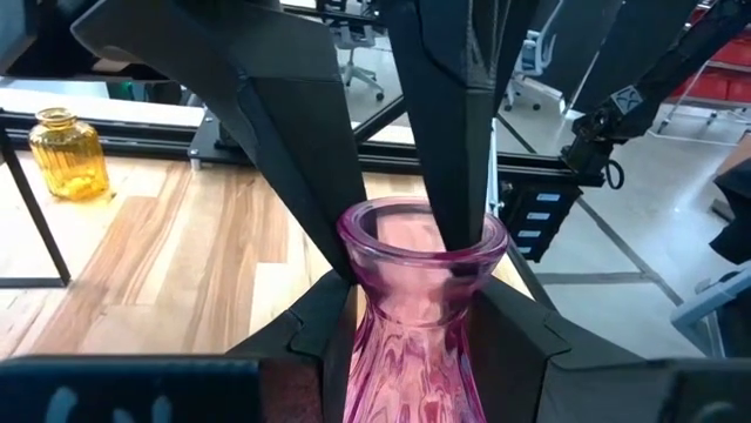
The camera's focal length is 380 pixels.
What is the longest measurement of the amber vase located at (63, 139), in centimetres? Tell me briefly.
Best guess, 10.2 cm.
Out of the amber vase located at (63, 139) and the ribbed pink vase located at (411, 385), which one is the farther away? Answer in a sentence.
The farther one is the amber vase.
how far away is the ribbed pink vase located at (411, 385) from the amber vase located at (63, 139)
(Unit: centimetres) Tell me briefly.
About 49.3 cm.
